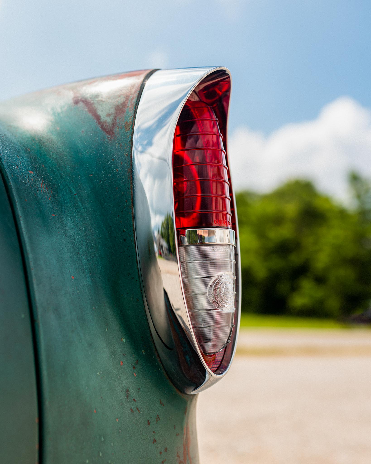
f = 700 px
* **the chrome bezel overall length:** 25.0 cm
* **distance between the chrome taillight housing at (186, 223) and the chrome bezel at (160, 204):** 3.1 cm
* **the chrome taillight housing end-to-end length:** 25.0 cm
